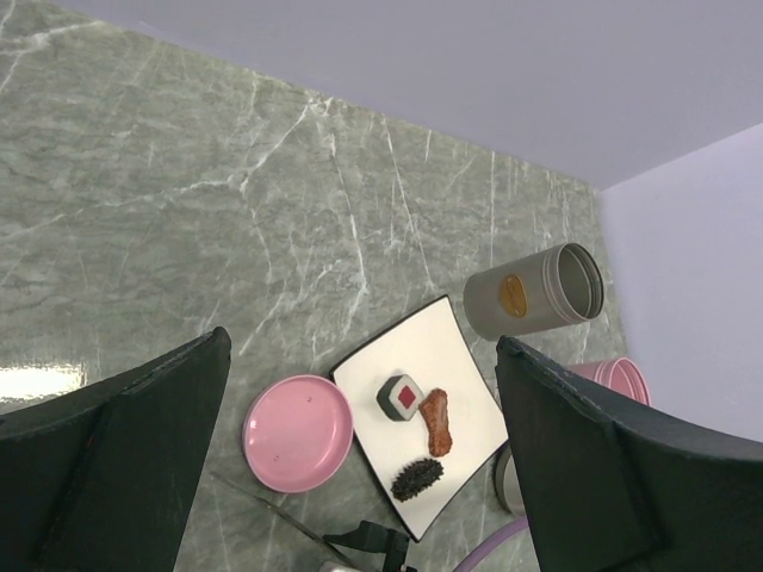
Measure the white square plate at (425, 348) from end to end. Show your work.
Physical size ≈ 21.3 cm
Edge pixels: (386, 331), (459, 489)
Size in the image = √((459 - 386)² + (489 - 331)²) = 174 px
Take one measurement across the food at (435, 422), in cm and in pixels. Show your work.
Physical size ≈ 7.7 cm
Edge pixels: (432, 391), (439, 457)
Size in the image = √((439 - 432)² + (457 - 391)²) = 66 px
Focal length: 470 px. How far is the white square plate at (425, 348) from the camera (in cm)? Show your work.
Distance from the camera = focal length × physical size / size in the image = 470 × 21.3 / 174 = 57.5 cm
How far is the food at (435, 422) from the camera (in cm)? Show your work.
Distance from the camera = focal length × physical size / size in the image = 470 × 7.7 / 66 = 54.8 cm
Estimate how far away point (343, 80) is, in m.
0.601
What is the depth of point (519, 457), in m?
0.124
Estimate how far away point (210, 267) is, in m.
0.467
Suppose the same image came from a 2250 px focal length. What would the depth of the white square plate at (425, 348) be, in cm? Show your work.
Distance from the camera = focal length × physical size / size in the image = 2250 × 21.3 / 174 = 275.4 cm
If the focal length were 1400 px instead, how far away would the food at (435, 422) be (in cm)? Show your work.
Distance from the camera = focal length × physical size / size in the image = 1400 × 7.7 / 66 = 163.3 cm
